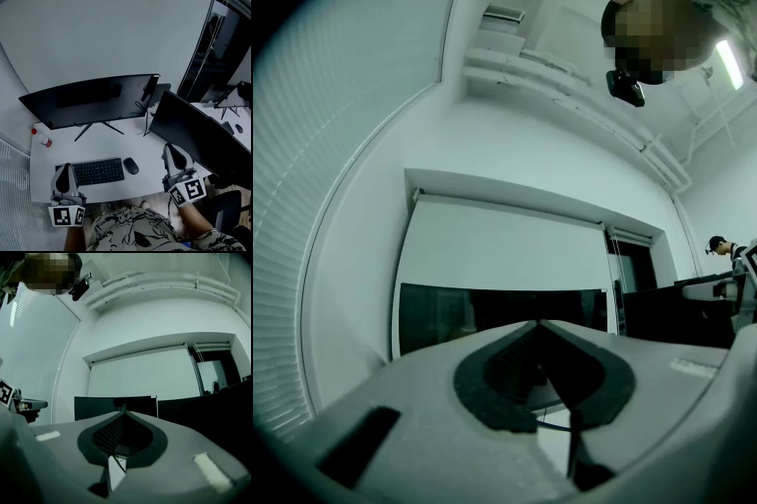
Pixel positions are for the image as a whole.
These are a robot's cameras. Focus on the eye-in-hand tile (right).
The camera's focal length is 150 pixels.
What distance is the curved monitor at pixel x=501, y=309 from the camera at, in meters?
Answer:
~0.363 meters
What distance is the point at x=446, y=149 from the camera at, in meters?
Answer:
~0.734 meters
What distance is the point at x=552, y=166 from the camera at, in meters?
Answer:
~0.859 meters
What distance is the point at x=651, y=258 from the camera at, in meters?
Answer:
~1.113 meters
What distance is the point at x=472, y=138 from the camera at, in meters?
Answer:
~0.809 meters
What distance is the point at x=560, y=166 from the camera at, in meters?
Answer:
~0.880 meters
